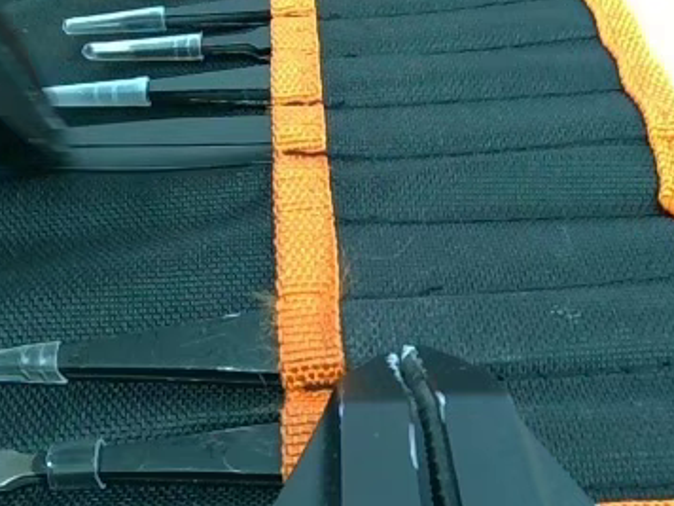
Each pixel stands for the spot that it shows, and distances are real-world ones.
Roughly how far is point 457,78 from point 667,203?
47 millimetres

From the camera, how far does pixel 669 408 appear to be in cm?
10.2

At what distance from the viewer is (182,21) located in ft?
0.54

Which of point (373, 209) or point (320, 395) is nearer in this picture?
point (320, 395)

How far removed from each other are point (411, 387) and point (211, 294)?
0.05m

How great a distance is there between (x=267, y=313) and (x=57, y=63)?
8.5cm

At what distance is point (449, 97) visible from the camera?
14.5 centimetres

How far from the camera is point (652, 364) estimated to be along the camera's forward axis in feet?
0.35

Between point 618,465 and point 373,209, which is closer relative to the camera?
point 618,465

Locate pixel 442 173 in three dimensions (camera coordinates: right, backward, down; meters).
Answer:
(0.018, -0.129, -0.013)

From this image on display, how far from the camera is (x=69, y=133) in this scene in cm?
14.1

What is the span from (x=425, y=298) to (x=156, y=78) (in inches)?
3.01

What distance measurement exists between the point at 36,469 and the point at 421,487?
0.184ft

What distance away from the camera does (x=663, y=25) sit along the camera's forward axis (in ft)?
0.51

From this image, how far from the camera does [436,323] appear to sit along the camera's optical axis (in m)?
0.11

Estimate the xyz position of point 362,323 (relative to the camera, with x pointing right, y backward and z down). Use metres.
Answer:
(0.004, -0.109, 0.010)

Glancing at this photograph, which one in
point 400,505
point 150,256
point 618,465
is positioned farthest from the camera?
point 150,256

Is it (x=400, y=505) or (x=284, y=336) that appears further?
(x=284, y=336)

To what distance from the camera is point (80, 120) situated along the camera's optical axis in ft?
0.48

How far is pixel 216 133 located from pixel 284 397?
0.06 metres

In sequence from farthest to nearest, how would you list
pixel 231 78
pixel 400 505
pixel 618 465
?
1. pixel 231 78
2. pixel 618 465
3. pixel 400 505

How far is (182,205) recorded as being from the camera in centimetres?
13.4

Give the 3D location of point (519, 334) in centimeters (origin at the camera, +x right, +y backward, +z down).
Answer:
(2.6, -10.7, 1.2)
